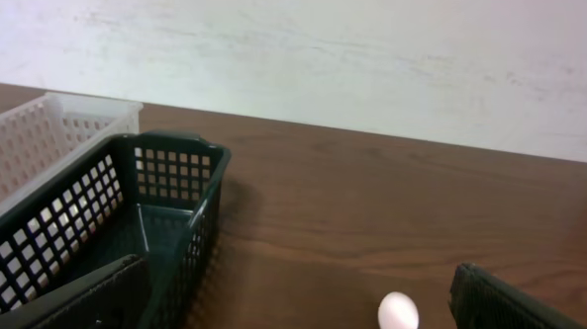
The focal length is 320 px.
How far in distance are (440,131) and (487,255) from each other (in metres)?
0.299

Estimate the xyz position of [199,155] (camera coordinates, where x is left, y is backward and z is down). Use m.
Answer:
(0.097, -0.332, -0.009)

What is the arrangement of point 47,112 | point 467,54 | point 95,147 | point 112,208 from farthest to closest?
point 467,54 > point 47,112 > point 112,208 > point 95,147

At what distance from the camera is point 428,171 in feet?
1.655

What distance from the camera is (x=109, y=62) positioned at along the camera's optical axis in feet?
1.946

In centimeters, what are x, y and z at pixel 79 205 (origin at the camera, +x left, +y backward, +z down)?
(18.6, -27.9, 3.5)

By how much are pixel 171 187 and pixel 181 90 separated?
314mm

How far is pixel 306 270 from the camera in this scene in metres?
0.311

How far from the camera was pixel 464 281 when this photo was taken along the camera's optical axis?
8.7 cm

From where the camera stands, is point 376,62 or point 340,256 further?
point 376,62

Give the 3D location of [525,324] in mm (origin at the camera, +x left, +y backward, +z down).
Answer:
(-48, -65, 33)

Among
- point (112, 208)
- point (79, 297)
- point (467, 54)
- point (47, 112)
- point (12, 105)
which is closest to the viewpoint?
point (79, 297)

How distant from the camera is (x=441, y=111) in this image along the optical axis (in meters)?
0.575

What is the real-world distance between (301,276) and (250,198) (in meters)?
0.131

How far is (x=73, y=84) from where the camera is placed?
623 mm

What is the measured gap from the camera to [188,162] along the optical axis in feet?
1.107

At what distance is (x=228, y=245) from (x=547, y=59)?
1.889 feet

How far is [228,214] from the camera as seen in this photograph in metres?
0.370

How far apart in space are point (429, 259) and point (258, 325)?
0.634 ft

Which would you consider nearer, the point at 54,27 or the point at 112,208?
the point at 112,208

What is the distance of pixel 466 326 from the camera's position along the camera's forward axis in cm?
8.6

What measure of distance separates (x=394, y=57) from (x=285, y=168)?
268 millimetres

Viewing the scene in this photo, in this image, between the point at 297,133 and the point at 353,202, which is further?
the point at 297,133
